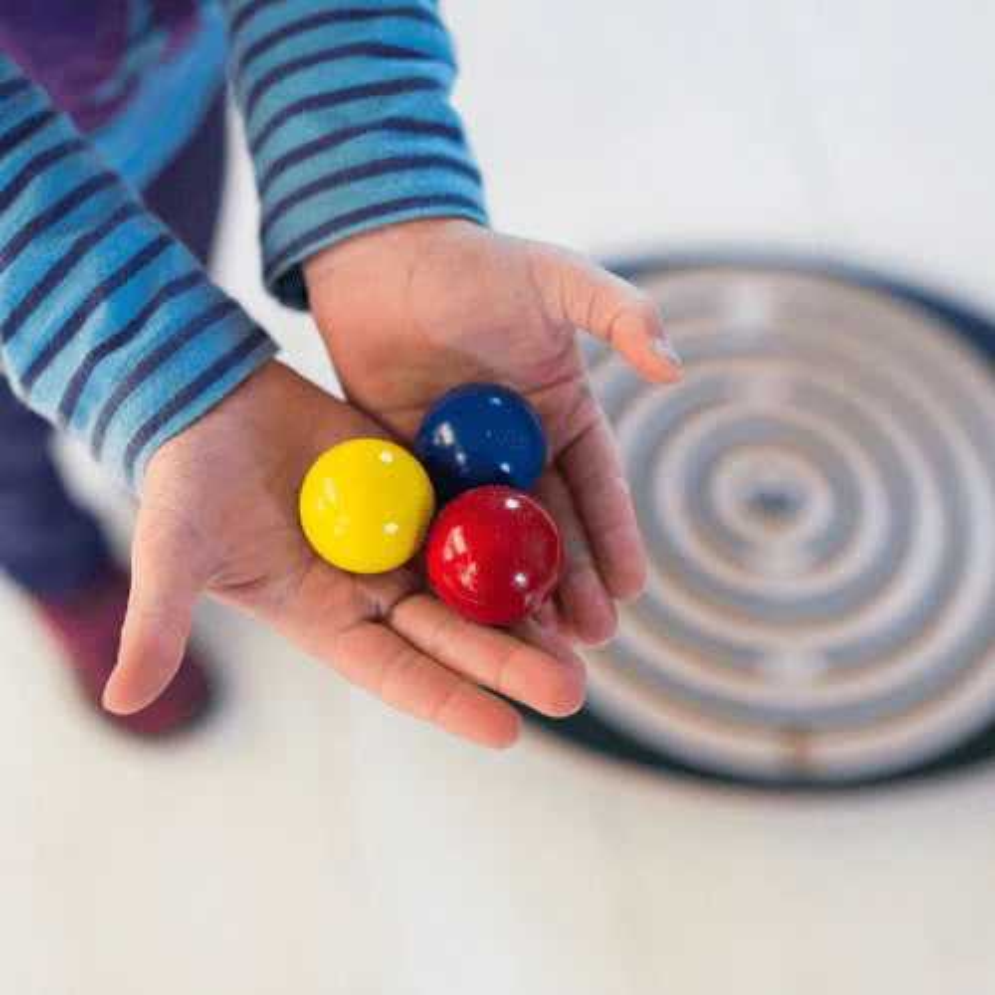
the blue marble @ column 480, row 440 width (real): 30 mm
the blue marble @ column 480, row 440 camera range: 369 mm
